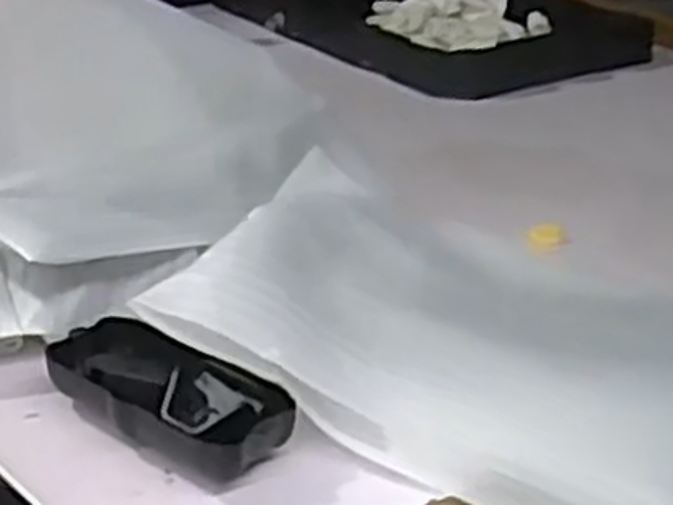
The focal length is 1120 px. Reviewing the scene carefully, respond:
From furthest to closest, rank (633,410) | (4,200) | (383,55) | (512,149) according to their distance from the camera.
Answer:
1. (383,55)
2. (512,149)
3. (4,200)
4. (633,410)

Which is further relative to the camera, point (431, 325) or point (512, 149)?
point (512, 149)

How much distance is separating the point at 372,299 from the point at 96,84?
0.173 m

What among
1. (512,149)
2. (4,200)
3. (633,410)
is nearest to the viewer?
(633,410)

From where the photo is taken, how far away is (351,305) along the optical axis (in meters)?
0.506

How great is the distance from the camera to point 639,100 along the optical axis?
853 millimetres

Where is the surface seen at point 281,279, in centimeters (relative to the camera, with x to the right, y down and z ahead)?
(-2.5, 1.2, 50.3)

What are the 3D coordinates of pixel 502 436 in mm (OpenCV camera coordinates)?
(64, 73, 471)

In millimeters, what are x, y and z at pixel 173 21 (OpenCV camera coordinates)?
(-83, -117, 558)

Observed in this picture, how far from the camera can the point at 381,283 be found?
20.72 inches

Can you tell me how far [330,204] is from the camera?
556mm

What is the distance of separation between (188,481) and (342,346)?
0.088 m

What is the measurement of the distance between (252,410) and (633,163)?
411 mm

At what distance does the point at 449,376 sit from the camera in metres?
0.489

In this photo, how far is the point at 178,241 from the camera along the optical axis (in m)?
0.571

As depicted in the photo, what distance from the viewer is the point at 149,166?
1.848ft

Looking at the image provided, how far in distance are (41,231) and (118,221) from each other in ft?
0.132

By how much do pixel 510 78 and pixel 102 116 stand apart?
0.498 m

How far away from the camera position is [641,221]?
70.9 centimetres

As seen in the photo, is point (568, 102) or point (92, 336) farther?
point (568, 102)

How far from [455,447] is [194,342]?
114 mm

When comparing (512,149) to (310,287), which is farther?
(512,149)

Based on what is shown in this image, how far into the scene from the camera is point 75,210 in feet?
1.822
